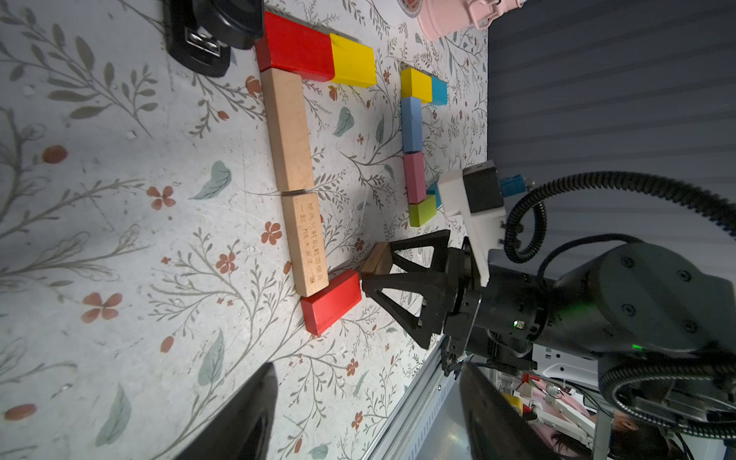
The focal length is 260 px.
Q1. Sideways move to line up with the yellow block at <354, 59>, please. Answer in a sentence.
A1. In the left-right direction, the yellow block at <354, 59> is displaced from the claw by 1.1 cm to the left.

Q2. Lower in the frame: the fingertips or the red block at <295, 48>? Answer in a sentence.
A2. The fingertips are lower in the frame.

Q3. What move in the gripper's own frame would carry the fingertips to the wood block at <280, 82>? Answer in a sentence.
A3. The displacement from the fingertips to the wood block at <280, 82> in the end-effector frame is 5.8 cm to the left, 9.3 cm up and 13.2 cm forward.

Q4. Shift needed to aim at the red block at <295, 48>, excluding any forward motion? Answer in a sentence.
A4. Depth aside, aligning with the red block at <295, 48> needs a move of 5.0 cm to the left and 11.2 cm up.

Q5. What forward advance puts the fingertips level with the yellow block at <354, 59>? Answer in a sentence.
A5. The gripper's remaining advance to be level with the yellow block at <354, 59> is 20.1 cm.

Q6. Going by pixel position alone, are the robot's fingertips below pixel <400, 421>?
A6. No.

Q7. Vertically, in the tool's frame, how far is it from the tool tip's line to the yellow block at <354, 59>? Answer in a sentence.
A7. Seen from the wrist camera, the yellow block at <354, 59> sits off the gripper axis vertically, at 11.0 cm up.

